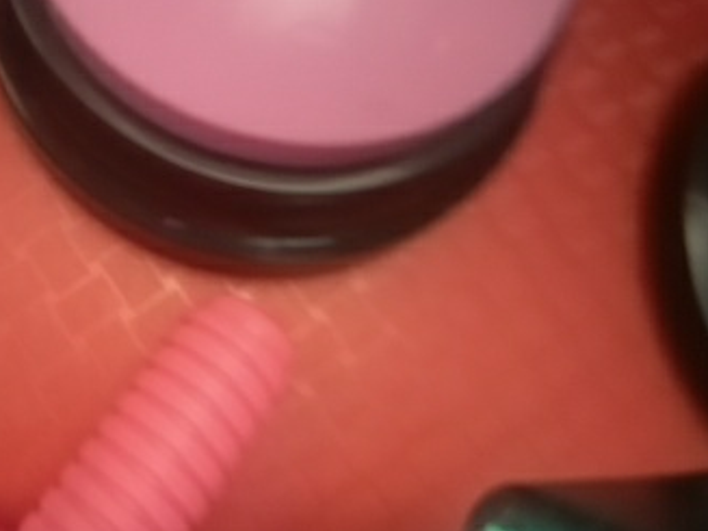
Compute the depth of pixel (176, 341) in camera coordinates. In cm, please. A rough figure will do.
Roughly 9 cm from the viewpoint.
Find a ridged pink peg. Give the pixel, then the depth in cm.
(172, 456), 8 cm
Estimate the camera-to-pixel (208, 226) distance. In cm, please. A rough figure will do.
10 cm from the camera.
